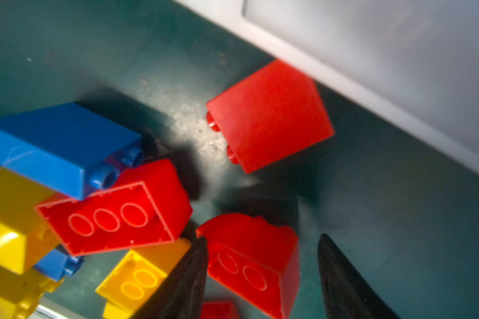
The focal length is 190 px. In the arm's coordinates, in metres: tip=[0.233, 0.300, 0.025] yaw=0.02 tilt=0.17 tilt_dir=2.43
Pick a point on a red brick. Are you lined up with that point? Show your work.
Red brick: pixel (250, 259)
Where the gripper would land: (256, 248)
Error right in the image ≈ -0.002 m
Error up in the image ≈ 0.006 m, ignoring height (the point only appears below the landing spot because of the viewpoint)
Image right, in the arm's axes = (cos(yaw), sin(yaw)) = (cos(0.02), sin(0.02)) = (1.000, 0.020)
Image up, in the arm's axes = (-sin(yaw), cos(yaw)) = (-0.020, 1.000)
Move = error right · image right + error up · image up = -0.002 · (1.000, 0.020) + 0.006 · (-0.020, 1.000) = (-0.002, 0.006) m
Goal = tip + move = (0.233, 0.300) + (-0.002, 0.006) = (0.231, 0.306) m
Distance to move = √((-0.002)² + 0.006²) = 0.006 m
Lined up (within 0.02 m)? 0.006 < 0.02, so yes
